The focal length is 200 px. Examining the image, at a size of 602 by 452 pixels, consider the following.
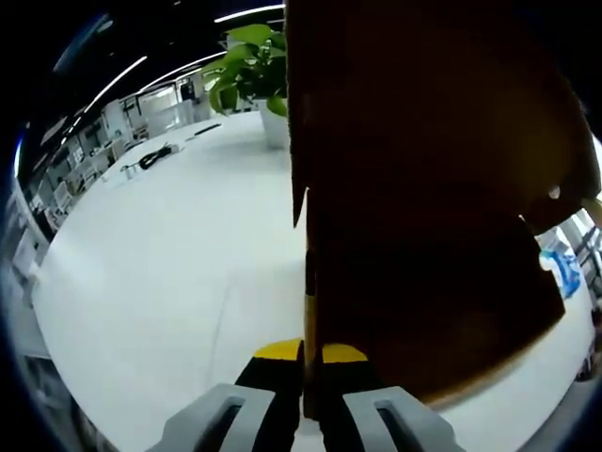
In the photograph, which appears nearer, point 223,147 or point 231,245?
point 231,245

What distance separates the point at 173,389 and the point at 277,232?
22.9cm

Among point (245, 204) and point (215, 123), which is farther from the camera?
point (215, 123)

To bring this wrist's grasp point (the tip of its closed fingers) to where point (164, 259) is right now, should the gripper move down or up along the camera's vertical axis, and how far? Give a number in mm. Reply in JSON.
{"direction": "up", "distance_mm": 30}

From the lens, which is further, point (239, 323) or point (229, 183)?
point (229, 183)

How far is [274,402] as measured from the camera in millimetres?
51

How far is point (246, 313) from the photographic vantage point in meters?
0.18

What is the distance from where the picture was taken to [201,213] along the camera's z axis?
28.4 cm

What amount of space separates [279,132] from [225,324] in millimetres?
403

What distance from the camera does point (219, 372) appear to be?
5.63 inches

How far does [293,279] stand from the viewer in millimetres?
211

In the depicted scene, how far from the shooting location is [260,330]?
6.82 inches

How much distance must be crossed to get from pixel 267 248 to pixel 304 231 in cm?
5.2

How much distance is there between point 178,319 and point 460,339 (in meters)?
0.29

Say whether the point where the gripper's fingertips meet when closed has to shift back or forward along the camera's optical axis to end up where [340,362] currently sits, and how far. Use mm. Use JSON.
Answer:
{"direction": "back", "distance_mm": 49}

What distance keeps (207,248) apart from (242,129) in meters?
0.53

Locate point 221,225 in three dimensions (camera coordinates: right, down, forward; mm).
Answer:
(-129, -28, 265)

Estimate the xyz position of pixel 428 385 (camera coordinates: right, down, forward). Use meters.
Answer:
(0.101, 0.120, 0.116)

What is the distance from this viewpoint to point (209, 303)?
18.8 centimetres

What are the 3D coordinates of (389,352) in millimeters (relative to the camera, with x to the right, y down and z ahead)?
(66, 90, 140)

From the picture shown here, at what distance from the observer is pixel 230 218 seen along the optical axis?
27.3 cm

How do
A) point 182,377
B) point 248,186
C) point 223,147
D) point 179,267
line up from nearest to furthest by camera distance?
point 182,377, point 179,267, point 248,186, point 223,147

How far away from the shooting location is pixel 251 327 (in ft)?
0.58

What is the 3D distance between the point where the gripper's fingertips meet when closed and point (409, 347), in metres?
0.10

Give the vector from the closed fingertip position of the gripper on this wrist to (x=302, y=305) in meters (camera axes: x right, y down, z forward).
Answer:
(-0.006, 0.010, 0.068)

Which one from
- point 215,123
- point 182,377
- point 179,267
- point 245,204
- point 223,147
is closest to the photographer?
point 182,377
